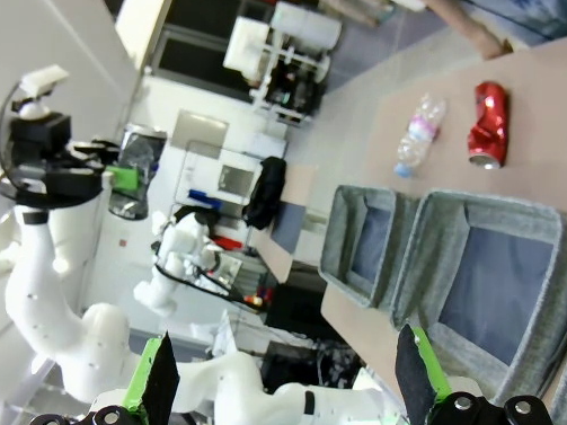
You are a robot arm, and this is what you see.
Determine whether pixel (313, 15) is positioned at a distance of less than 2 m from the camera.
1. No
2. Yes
1
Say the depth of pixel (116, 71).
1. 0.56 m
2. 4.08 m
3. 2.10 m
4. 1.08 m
2
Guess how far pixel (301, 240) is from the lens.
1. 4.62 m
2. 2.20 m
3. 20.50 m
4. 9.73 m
2
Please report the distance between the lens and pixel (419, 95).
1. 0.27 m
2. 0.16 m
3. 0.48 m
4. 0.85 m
4
